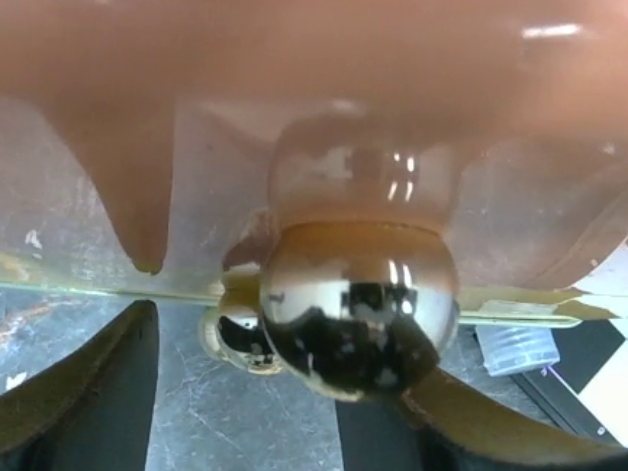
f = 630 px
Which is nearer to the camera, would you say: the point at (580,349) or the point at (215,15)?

The point at (215,15)

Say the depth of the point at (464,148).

7.1 centimeters

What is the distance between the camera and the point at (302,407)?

27.7 centimeters

